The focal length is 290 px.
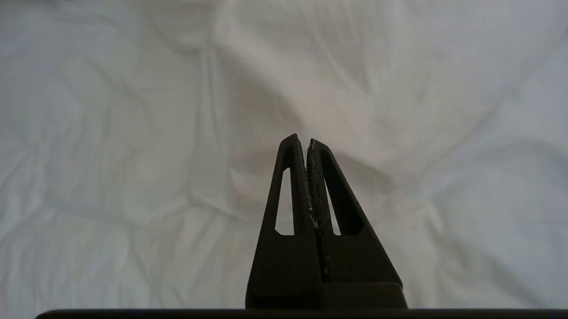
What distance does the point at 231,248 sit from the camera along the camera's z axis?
0.284 m

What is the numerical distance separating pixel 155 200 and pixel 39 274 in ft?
0.568

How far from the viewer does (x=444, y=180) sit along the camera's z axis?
0.252 m

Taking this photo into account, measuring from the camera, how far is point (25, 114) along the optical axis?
0.402 metres

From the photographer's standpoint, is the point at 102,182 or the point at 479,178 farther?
the point at 102,182

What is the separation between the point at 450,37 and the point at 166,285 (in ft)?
1.116

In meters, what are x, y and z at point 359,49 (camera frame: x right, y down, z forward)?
(0.053, -0.079, 0.202)

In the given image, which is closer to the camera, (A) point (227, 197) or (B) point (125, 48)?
(A) point (227, 197)

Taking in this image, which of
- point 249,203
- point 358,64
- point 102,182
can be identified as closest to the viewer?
point 358,64

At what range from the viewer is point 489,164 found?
0.243 m

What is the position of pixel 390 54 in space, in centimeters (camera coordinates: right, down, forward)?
(7.5, -7.6, 20.3)

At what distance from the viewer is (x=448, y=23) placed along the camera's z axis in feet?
0.667

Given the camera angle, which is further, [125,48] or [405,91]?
[125,48]

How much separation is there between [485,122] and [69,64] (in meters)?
0.506

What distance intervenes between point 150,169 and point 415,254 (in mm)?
287

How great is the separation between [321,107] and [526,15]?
0.163 m

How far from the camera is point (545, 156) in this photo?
0.231m

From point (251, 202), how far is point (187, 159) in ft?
0.330

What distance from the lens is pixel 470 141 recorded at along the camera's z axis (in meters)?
0.248

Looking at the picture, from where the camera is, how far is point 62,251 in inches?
13.36

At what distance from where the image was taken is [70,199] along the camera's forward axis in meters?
0.353

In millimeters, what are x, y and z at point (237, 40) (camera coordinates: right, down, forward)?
(-36, -92, 218)

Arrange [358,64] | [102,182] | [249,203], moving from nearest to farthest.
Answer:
[358,64] → [249,203] → [102,182]
